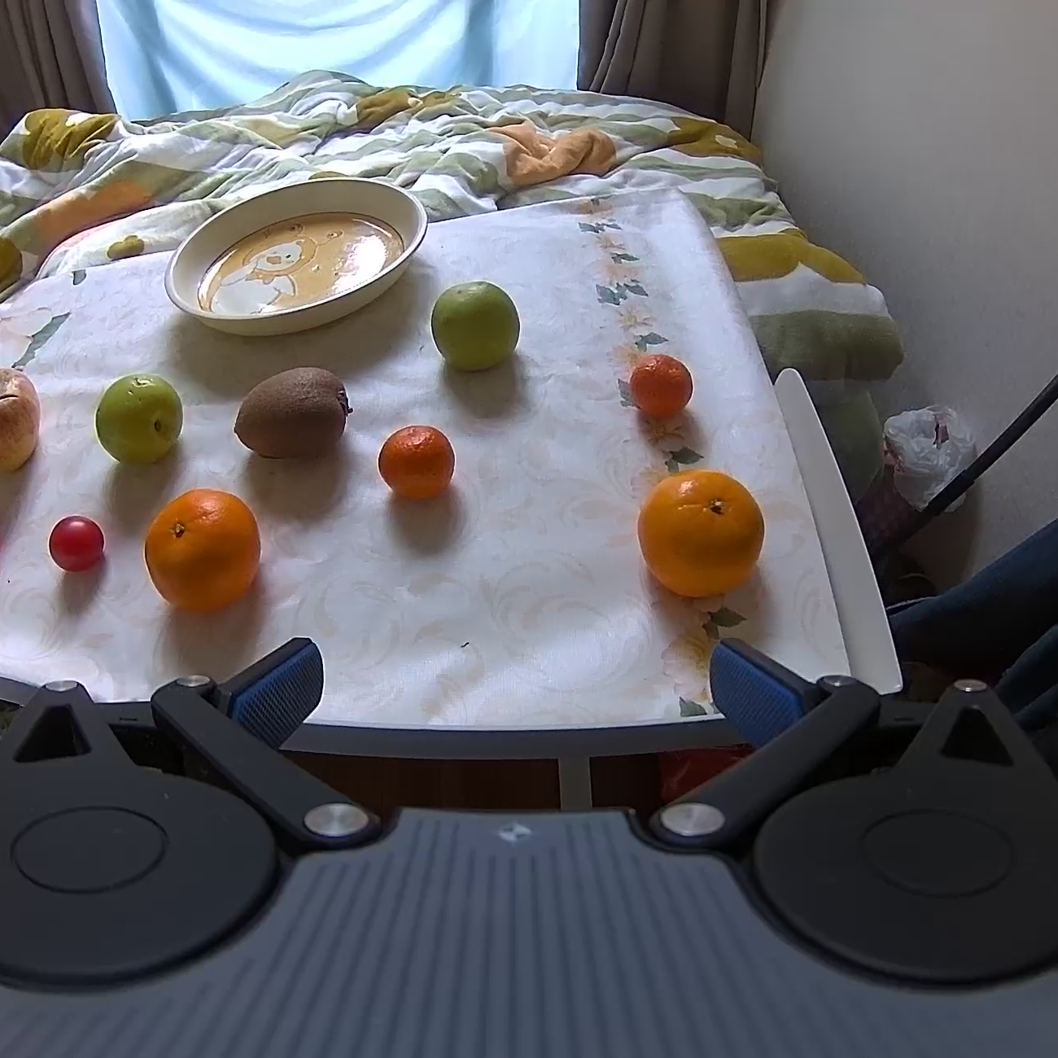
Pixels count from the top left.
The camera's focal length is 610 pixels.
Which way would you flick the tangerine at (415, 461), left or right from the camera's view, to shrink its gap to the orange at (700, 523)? right
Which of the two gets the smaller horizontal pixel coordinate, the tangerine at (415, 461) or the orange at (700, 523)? the tangerine
